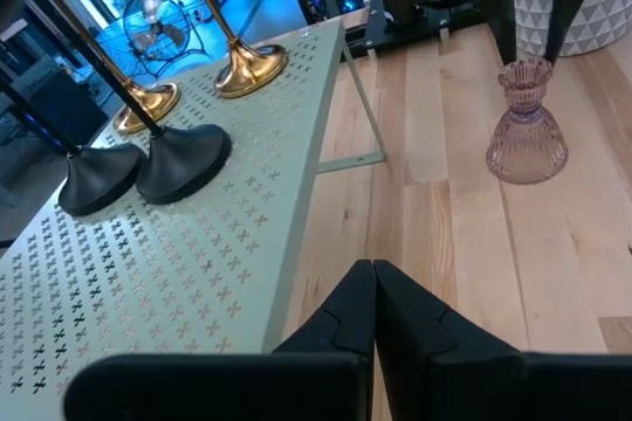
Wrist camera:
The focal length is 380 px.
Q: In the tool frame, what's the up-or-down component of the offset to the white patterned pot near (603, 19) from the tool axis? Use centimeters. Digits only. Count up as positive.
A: 11.4
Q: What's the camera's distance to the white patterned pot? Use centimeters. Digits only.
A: 39.0
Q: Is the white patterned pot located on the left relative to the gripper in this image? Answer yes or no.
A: no
